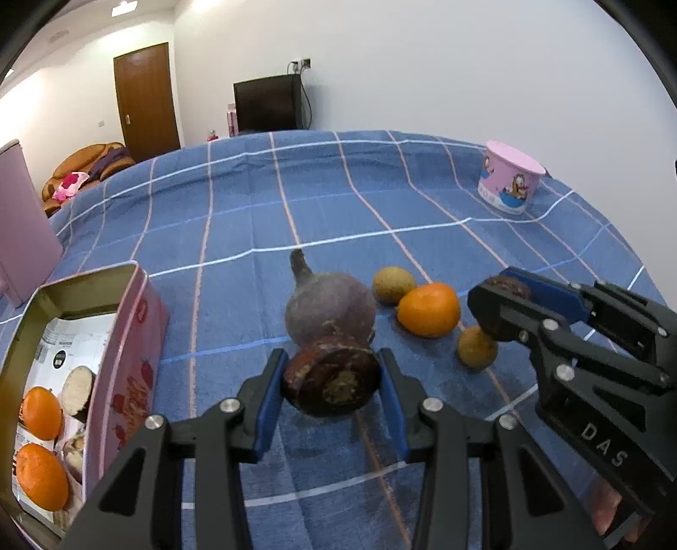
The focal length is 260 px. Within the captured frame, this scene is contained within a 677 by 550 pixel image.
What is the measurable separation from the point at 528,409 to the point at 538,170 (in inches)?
12.90

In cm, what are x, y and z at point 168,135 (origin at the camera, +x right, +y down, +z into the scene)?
(-262.8, -224.3, 301.5)

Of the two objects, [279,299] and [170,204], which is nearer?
[279,299]

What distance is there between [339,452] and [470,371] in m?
0.093

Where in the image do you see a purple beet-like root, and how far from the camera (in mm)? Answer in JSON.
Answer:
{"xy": [330, 310], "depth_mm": 119}

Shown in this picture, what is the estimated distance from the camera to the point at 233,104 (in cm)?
175.4

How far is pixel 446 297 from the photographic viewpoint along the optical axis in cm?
14.6

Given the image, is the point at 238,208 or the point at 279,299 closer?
the point at 279,299

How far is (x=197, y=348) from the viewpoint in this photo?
0.144 m

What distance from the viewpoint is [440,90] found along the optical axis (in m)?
0.834

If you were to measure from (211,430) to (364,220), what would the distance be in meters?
0.236

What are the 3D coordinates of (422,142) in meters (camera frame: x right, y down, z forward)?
(0.132, -0.209, 0.358)

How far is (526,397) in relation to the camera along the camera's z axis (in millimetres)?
121

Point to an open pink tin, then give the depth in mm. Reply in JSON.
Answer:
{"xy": [130, 340], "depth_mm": 107}

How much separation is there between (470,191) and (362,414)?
1.202ft

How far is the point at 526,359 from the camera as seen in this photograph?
142mm

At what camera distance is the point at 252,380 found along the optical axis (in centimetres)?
8.9

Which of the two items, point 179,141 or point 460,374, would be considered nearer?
point 460,374

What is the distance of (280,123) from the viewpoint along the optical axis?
1444 mm
